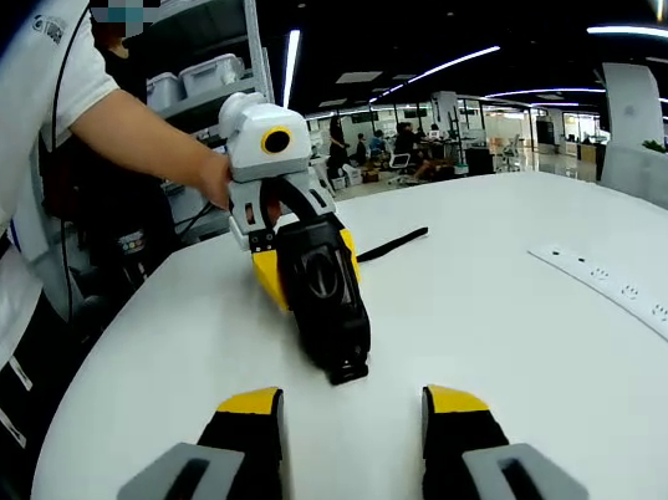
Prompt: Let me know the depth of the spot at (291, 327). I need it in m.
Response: Depth: 0.211 m.

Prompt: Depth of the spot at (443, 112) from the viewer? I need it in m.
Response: 4.901 m.

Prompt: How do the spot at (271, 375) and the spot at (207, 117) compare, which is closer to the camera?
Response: The spot at (271, 375), it seems.

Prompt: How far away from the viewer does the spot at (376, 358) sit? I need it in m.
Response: Close to 0.160 m.

